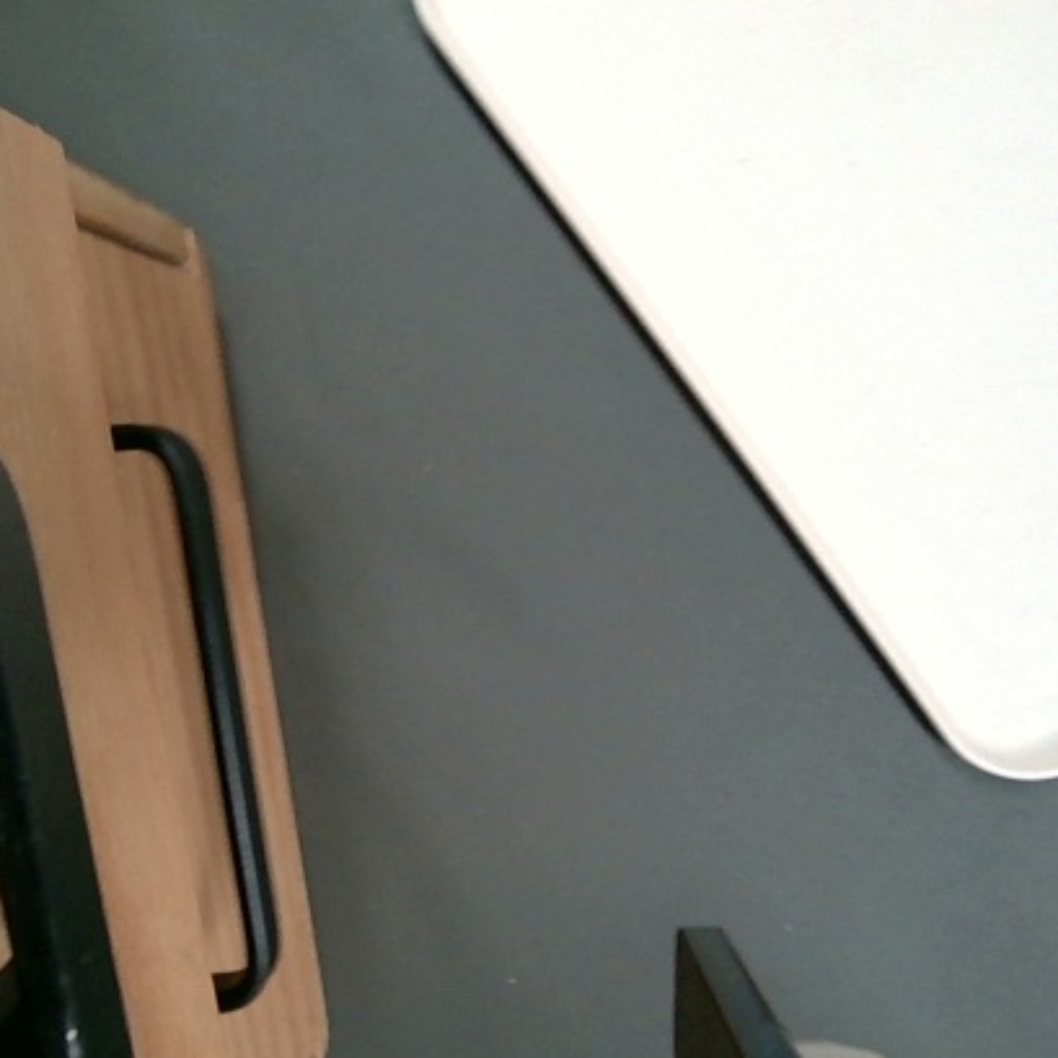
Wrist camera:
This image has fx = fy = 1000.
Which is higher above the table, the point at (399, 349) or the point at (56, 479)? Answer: The point at (56, 479).
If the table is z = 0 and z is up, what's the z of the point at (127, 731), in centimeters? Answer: 18 cm.
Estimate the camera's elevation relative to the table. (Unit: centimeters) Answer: 38 cm.
